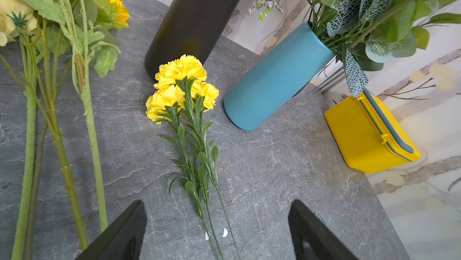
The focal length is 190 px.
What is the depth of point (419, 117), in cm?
60.5
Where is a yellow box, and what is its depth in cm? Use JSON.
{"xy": [376, 147], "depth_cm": 53.3}
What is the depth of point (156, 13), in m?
0.447
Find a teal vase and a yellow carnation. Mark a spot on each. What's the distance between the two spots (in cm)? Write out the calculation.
Teal vase: pixel (291, 64), depth ~ 29.1 cm
Yellow carnation: pixel (185, 67), depth ~ 25.9 cm
Gap in the image plane ~ 16.0 cm
Depth gap = 29.1 - 25.9 = 3.2 cm
Total distance = sqrt(gap in the image plane**2 + depth gap**2) = sqrt(16.0**2 + 3.2**2) = 16.3 cm
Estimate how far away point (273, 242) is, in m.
0.298
